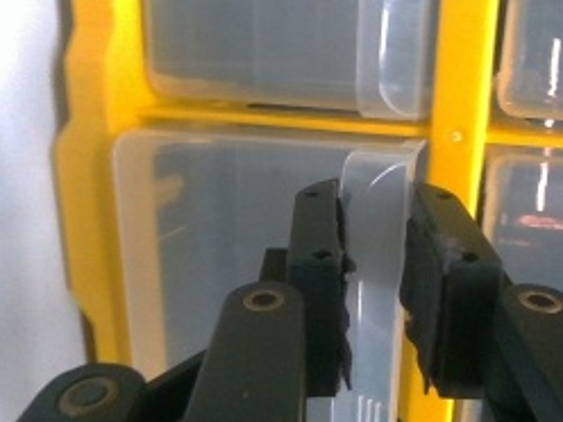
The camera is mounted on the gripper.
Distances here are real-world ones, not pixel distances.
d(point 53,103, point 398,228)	10.9 cm.
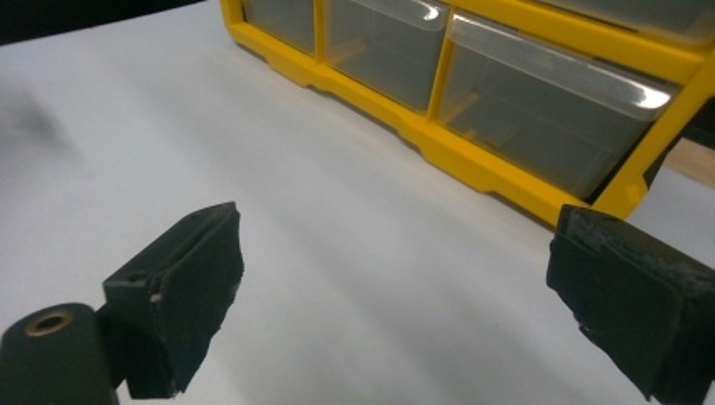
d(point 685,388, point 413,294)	14.5 cm.
